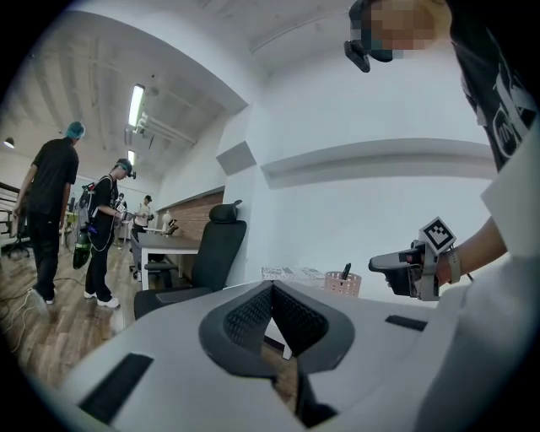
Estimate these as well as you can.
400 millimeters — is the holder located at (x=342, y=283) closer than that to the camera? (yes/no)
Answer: yes
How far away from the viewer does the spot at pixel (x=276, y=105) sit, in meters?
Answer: 1.038 meters
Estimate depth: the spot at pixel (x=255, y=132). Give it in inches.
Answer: 37.4 inches
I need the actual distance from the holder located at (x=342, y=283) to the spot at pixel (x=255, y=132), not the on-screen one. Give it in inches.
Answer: 45.3 inches
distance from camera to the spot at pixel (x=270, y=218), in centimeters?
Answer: 104.6 centimeters
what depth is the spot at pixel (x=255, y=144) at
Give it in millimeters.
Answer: 950 millimeters
